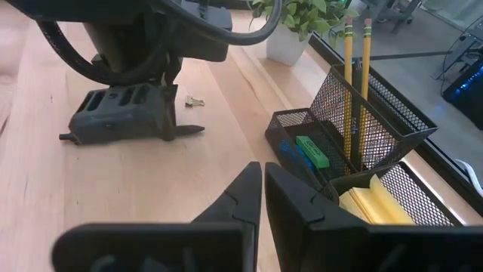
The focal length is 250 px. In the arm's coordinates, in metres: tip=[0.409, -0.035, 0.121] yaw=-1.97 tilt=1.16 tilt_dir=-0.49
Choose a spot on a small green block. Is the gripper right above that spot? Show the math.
Small green block: pixel (319, 159)
Going straight down, the gripper lands at: (224, 268)
Gap right in the picture ≈ 0.100 m
Gap up in the picture ≈ 0.113 m
Picture right, in the arm's axes = (cos(yaw), sin(yaw)) = (cos(-1.97), sin(-1.97)) = (-0.389, -0.921)
Picture up, in the arm's axes = (-sin(yaw), cos(yaw)) = (0.921, -0.389)
Move = gap right * picture right + gap up * picture up = 0.100 * (-0.389, -0.921) + 0.113 * (0.921, -0.389) = (0.065, -0.136) m
New position = tip + move = (0.409, -0.035) + (0.065, -0.136) = (0.474, -0.171) m
Length of the move = sqrt(0.065^2 + (-0.136)^2) = 0.151 m
Lined up (within 0.02 m)? 0.151 >= 0.02, so no
